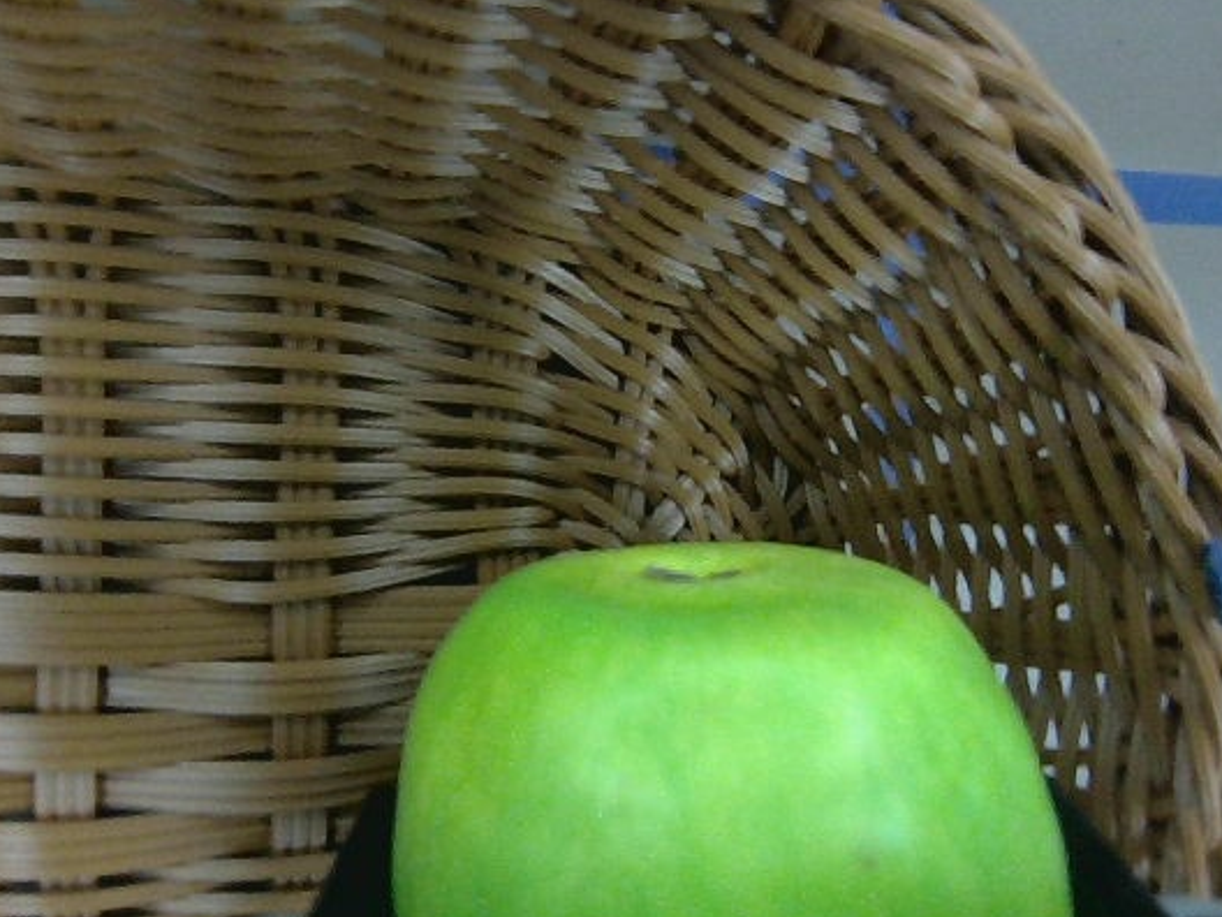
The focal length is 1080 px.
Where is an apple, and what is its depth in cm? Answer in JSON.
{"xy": [700, 763], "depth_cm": 11.5}
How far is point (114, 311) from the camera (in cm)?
16.3
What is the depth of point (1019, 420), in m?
0.16
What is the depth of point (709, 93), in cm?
14.5
